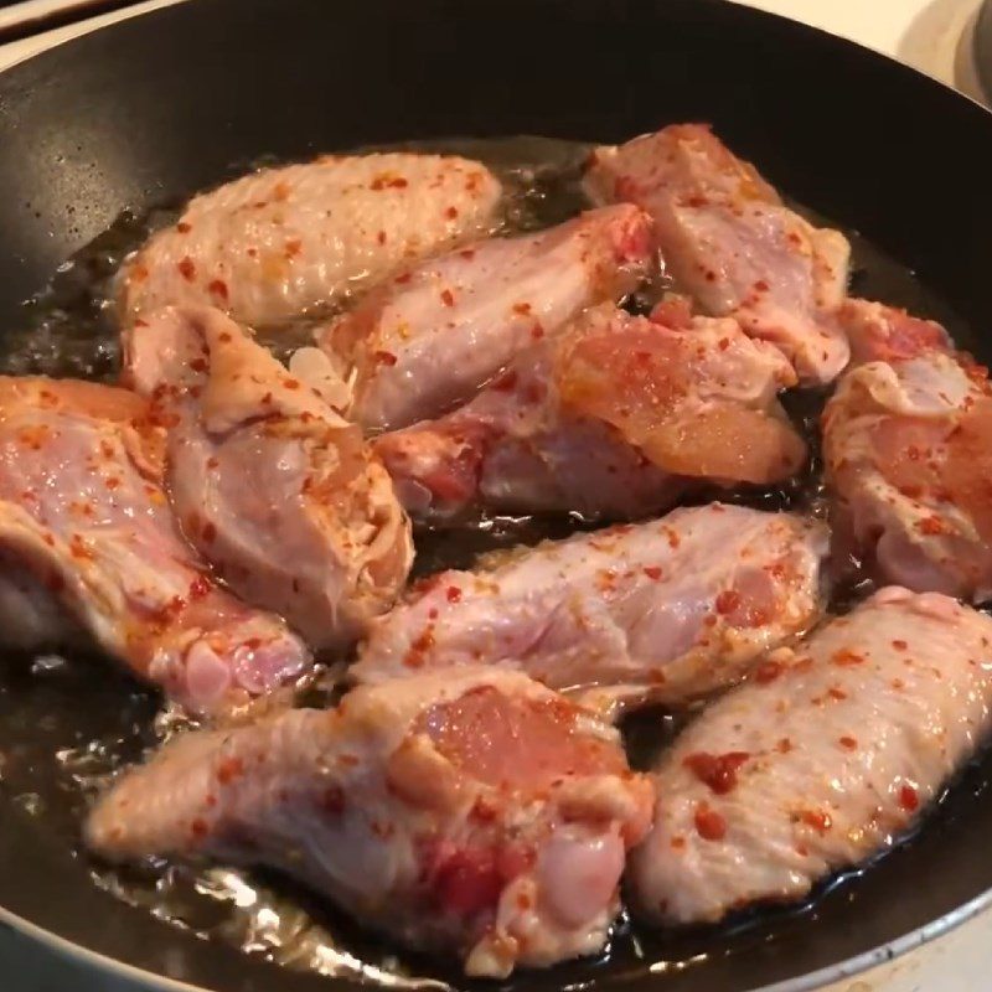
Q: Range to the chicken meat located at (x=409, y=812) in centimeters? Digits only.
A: 32.5
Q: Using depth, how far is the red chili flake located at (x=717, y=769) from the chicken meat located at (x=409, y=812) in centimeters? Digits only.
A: 5.5
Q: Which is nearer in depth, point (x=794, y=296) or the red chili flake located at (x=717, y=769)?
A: red chili flake located at (x=717, y=769)
